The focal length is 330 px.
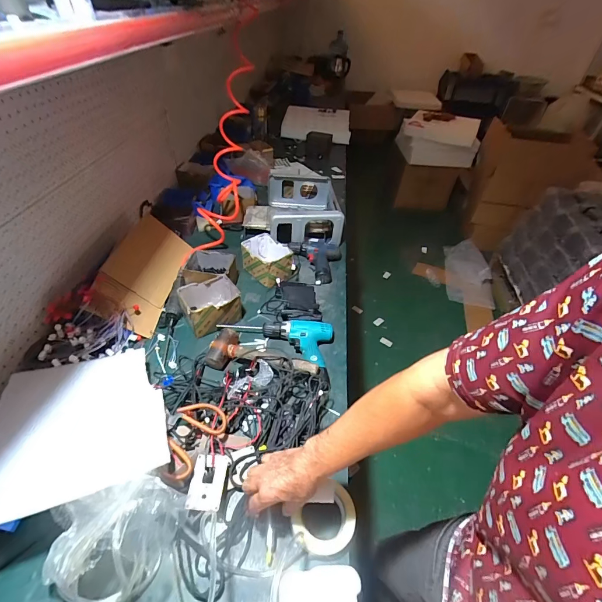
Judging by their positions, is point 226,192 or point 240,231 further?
point 240,231

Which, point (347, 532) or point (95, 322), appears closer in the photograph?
point (347, 532)

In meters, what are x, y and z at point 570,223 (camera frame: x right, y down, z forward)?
(1.531, -0.443, 1.876)

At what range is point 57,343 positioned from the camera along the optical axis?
0.741 meters

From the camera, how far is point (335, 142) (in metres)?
2.046

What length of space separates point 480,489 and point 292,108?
2.435 m

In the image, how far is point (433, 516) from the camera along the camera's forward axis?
1281mm

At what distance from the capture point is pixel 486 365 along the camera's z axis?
0.310m

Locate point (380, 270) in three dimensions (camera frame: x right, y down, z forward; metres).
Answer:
(0.581, -0.225, 2.426)

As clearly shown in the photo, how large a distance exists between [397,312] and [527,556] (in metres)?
1.903

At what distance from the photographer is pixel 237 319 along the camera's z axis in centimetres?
94.0

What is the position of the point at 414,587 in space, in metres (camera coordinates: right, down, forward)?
(0.195, 0.492, 0.567)

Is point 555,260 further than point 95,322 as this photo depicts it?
Yes

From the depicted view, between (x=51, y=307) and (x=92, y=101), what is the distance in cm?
53.3

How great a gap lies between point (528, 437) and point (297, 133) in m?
2.349

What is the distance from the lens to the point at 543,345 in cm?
26.3

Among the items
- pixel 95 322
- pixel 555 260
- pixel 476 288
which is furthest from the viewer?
pixel 476 288

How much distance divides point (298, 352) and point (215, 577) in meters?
0.475

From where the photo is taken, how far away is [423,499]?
1.326 m

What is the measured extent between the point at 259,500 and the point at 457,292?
210.8 centimetres

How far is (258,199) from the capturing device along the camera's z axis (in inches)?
57.91

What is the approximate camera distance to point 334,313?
0.995 metres

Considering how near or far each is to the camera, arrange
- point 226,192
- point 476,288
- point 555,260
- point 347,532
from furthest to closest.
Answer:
point 476,288 > point 555,260 > point 226,192 > point 347,532
